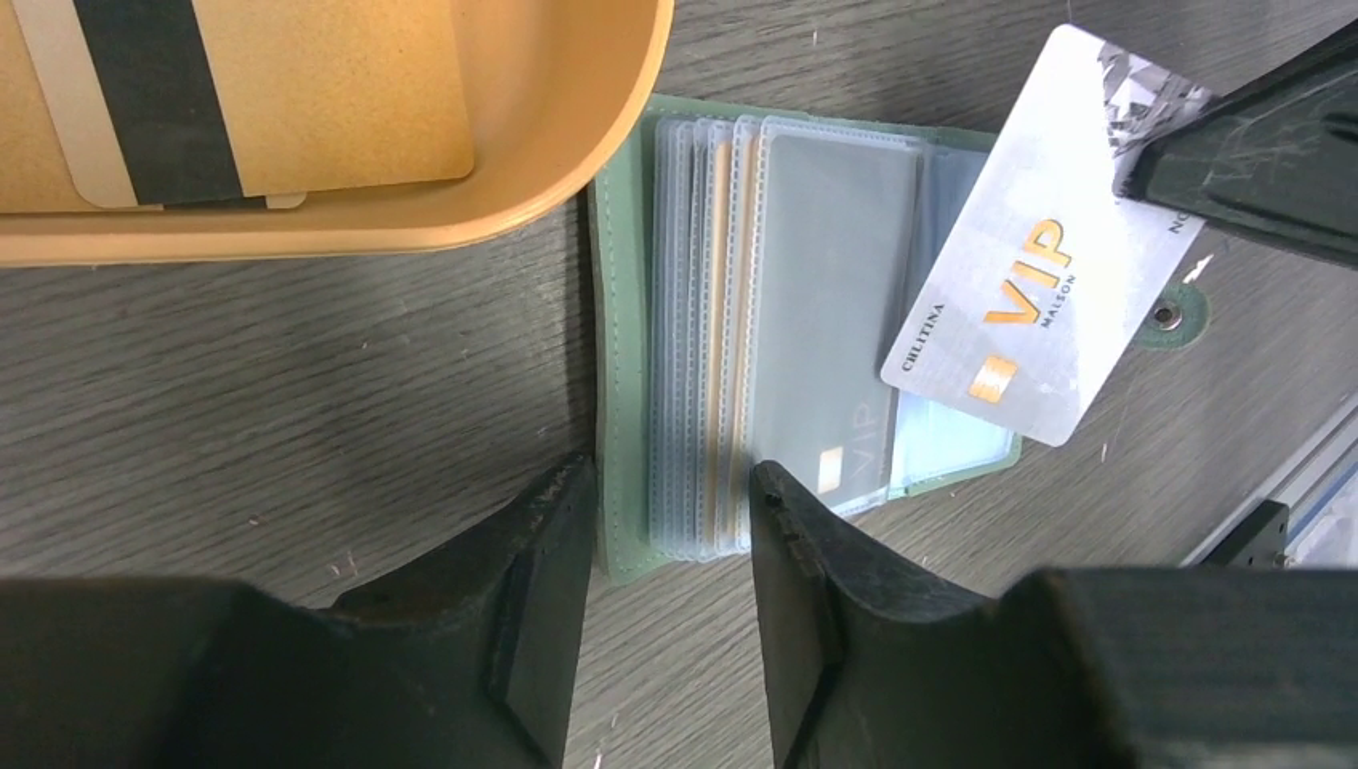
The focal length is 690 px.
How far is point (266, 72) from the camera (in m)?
0.099
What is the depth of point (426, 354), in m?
0.129
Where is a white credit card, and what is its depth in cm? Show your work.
Pixel: (1059, 260)
Edge pixels: (980, 417), (1157, 67)
Size in the image = sqrt((1157 - 980)^2 + (417 - 67)^2) = 392 px
True size: about 8.4 cm
Depth = focal length * true size / size in the image = 690 * 8.4 / 392 = 14.8 cm
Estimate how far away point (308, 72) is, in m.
0.102
